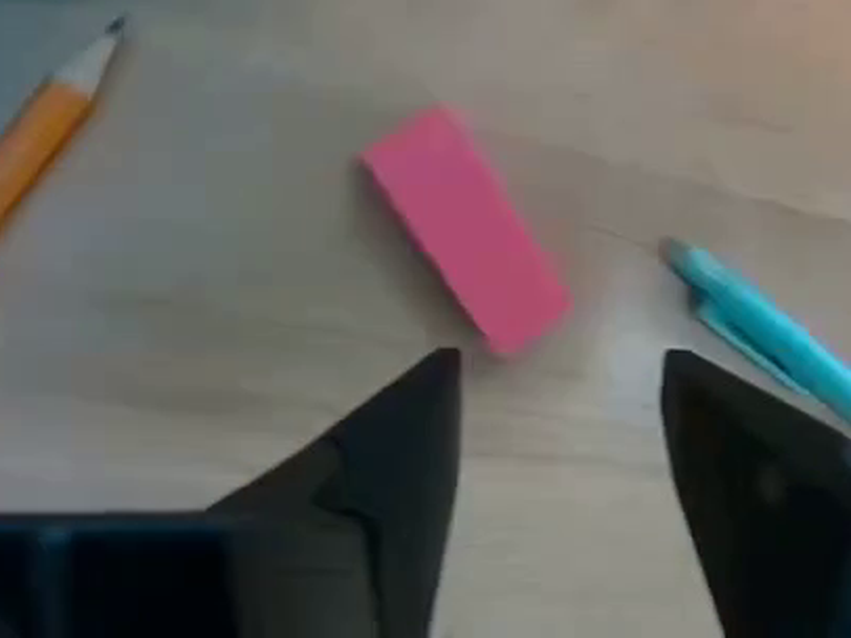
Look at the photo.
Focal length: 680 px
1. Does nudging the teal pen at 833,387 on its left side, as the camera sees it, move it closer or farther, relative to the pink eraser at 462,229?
farther
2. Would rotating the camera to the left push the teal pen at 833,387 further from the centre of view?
yes
